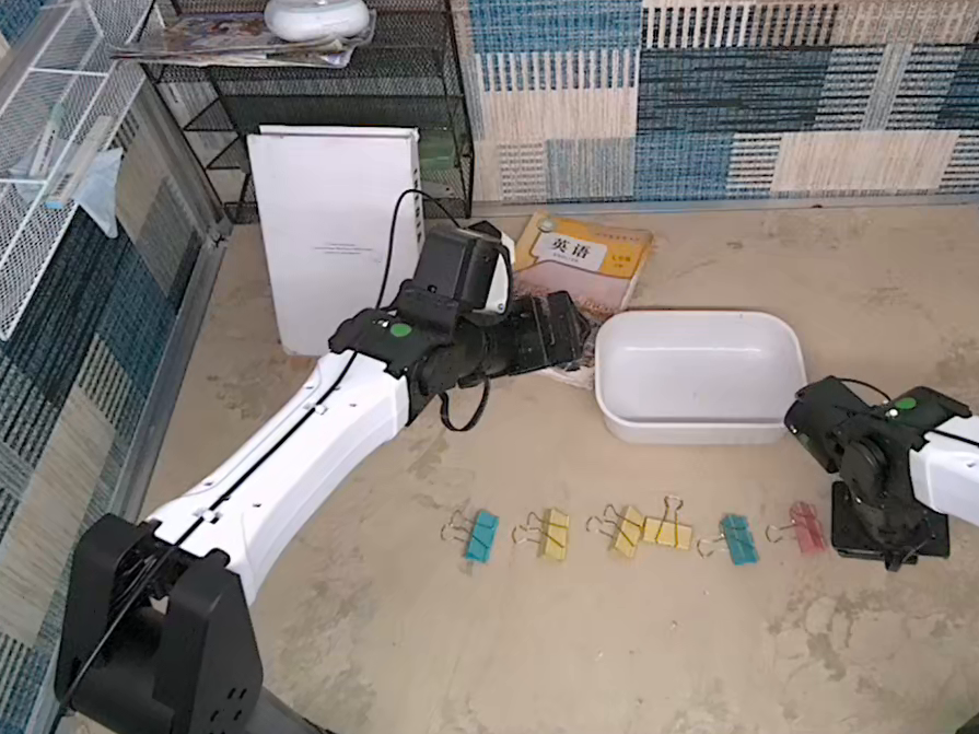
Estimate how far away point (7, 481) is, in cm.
81.9
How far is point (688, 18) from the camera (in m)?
1.04
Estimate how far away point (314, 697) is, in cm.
81.8
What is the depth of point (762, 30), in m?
1.05
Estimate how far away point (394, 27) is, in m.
1.04
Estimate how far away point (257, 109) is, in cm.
111.4
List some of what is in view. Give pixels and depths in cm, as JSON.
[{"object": "black wire mesh shelf", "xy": [405, 76], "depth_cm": 110.0}, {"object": "magazine on shelf top", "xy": [244, 38], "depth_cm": 92.0}, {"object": "white round device", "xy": [311, 14], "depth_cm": 87.6}]
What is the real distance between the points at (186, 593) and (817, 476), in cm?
72.1
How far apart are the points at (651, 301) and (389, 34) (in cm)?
48.2
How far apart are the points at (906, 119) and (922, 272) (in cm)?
21.6
